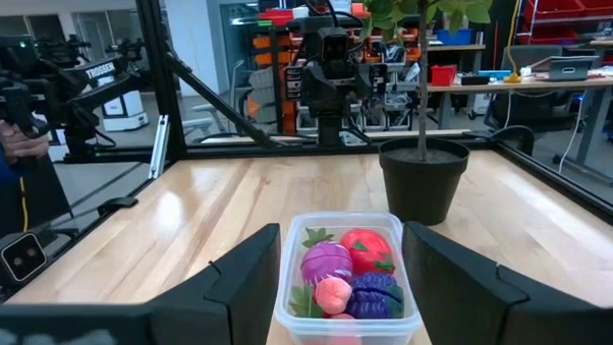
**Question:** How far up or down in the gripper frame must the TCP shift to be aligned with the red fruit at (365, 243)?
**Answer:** down by 96 mm

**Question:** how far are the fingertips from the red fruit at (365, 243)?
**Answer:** 184 mm

